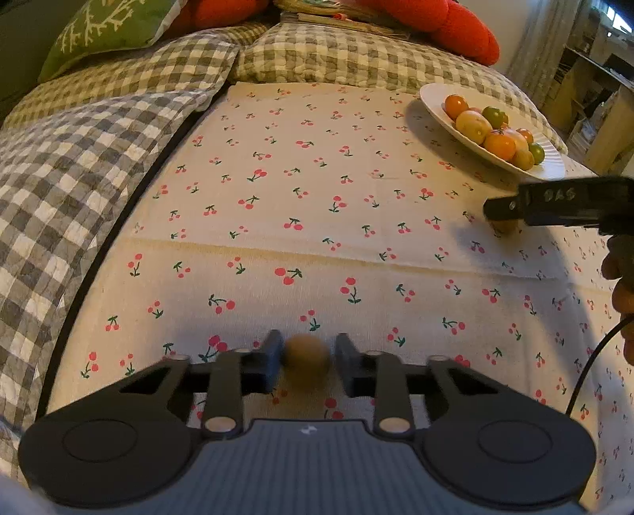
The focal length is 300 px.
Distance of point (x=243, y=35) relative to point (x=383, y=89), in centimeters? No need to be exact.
29cm.
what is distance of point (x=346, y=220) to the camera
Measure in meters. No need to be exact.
0.22m.
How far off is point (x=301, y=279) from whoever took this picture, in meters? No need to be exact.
0.19m.
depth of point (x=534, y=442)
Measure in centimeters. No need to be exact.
4cm.
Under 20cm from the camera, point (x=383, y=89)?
No.
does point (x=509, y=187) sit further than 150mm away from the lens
Yes.
